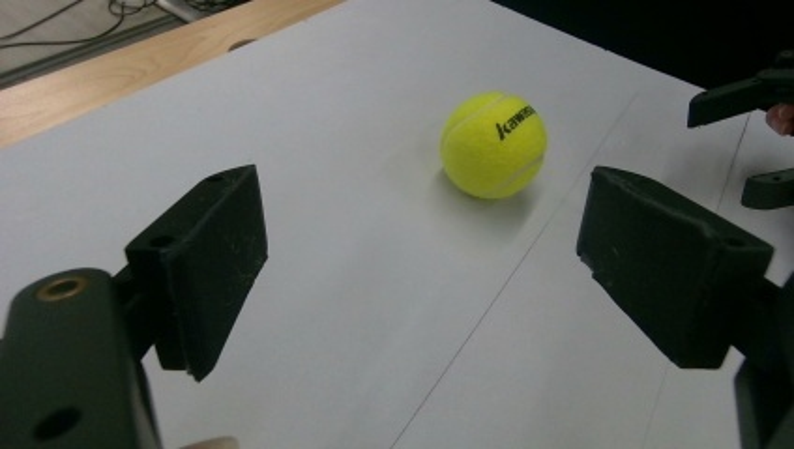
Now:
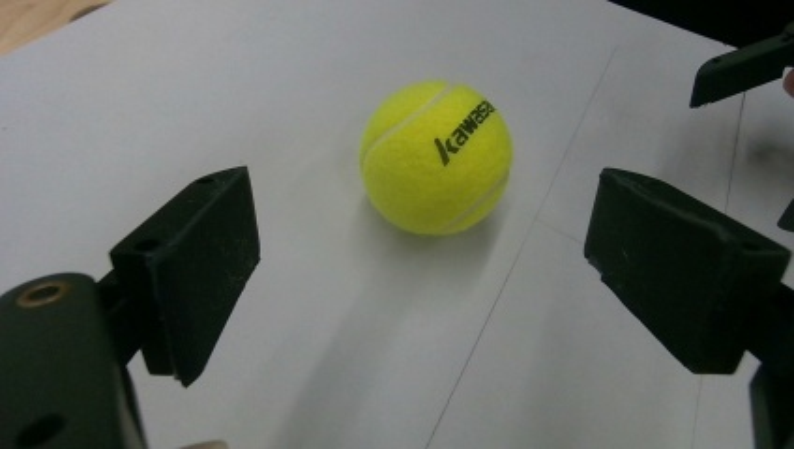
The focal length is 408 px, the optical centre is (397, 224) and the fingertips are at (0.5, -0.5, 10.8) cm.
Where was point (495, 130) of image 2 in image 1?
[535, 123]
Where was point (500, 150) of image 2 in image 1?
[538, 136]
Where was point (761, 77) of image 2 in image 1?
[740, 108]
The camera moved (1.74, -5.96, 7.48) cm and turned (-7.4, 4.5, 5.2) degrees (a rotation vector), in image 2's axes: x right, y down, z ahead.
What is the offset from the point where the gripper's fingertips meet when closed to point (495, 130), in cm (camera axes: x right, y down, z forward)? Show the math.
Match in image 1: (535, 123)
Lens distortion: small
Corrected for the turn = (535, 123) rotated by (7.4, -4.5, -5.2) degrees = (493, 57)
Shift in y = 57 − 130 = -73 px
Pixels from centre = 57 − 224 = -167 px
Depth = (focal length × move down − pixels from centre × move ahead) ÷ shift = (408 × (-5.96) − (-167) × 7.48) ÷ (-73) = (-2431.68 − (-1249.16)) ÷ (-73) = -1182.52 ÷ (-73) = 16.2 cm
Right of the camera = (x − centre x) × depth ÷ focal length = (495 − 397) × 16.2 ÷ 408 = 3.9 cm
Down from the camera = (y − centre y) × depth ÷ focal length = (130 − 224) × 16.2 ÷ 408 = -3.7 cm
From the fingertips = (right, down, depth) − fingertips = (3.9, -3.7, 16.2) − (0.5, -0.5, 10.8) = (3.4, -3.2, 5.4) cm
Would the fingertips close on that exact spot? no
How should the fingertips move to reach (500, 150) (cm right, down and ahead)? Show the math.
Match in image 1: (538, 136)
Lens distortion: small
Corrected for the turn = (538, 136) rotated by (7.4, -4.5, -5.2) degrees = (497, 70)
Shift in y = 70 − 150 = -80 px
Pixels from centre = 70 − 224 = -154 px
Depth = (focal length × move down − pixels from centre × move ahead) ÷ shift = (408 × (-5.96) − (-154) × 7.48) ÷ (-80) = (-2431.68 − (-1151.92)) ÷ (-80) = -1279.76 ÷ (-80) = 16.0 cm
Right of the camera = (x − centre x) × depth ÷ focal length = (500 − 397) × 16.0 ÷ 408 = 4.0 cm
Down from the camera = (y − centre y) × depth ÷ focal length = (150 − 224) × 16.0 ÷ 408 = -2.9 cm
From the fingertips = (right, down, depth) − fingertips = (4.0, -2.9, 16.0) − (0.5, -0.5, 10.8) = (3.5, -2.4, 5.2) cm
Would the fingertips close on that exact spot? no
